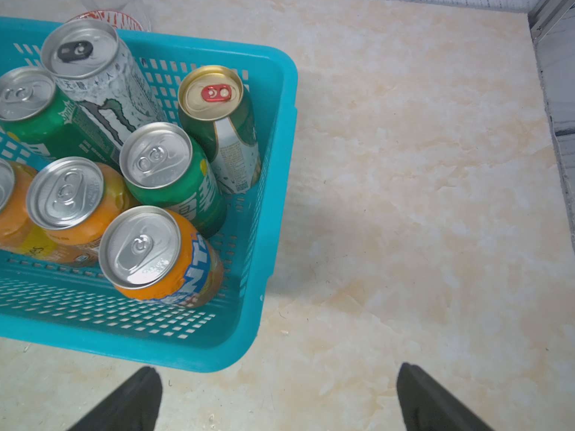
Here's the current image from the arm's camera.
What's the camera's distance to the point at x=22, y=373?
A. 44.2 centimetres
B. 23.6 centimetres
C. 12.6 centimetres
B. 23.6 centimetres
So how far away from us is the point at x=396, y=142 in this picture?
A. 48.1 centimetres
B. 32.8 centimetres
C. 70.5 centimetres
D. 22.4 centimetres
B. 32.8 centimetres
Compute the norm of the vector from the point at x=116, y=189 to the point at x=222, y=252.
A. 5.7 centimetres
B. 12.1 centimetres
B. 12.1 centimetres
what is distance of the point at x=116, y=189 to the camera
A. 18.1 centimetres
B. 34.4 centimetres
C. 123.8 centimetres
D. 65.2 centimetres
A. 18.1 centimetres
